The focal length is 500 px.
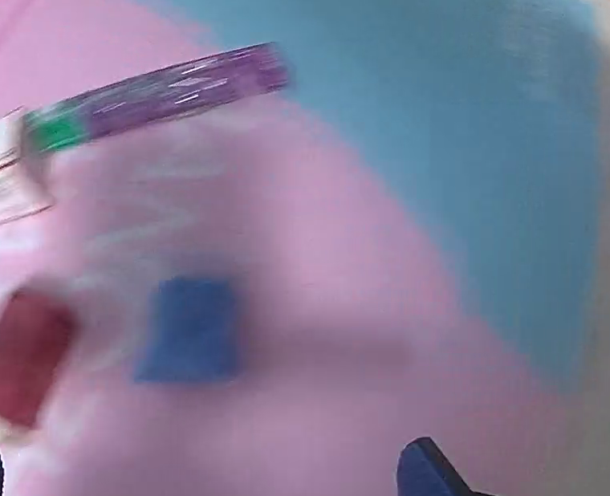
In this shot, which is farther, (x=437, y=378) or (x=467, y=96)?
(x=467, y=96)

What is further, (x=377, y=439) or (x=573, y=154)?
(x=573, y=154)

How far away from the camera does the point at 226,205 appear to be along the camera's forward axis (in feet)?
0.760

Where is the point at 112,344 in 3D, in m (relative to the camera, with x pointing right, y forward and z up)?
(-0.082, 0.198, -0.041)

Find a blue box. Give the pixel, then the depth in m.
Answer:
[191,332], 0.181 m

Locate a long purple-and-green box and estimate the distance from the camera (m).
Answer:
(159,95), 0.256 m

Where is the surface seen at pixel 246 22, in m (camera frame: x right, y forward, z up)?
(-0.032, 0.297, 0.147)

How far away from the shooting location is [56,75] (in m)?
0.276

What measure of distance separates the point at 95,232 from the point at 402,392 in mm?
159

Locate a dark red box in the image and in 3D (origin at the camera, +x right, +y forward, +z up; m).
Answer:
(18, 364), at (-0.110, 0.164, -0.044)

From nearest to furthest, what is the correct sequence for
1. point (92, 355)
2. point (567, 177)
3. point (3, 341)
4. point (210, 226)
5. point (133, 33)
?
point (3, 341)
point (92, 355)
point (210, 226)
point (567, 177)
point (133, 33)

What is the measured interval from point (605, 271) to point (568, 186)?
0.050 metres

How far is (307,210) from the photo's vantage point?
0.231m

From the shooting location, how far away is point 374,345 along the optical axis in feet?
0.666

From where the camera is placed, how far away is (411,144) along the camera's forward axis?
0.829 feet

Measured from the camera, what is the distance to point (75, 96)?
0.868 feet

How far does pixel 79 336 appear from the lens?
0.199m

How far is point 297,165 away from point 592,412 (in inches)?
7.28

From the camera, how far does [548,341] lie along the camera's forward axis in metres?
0.207
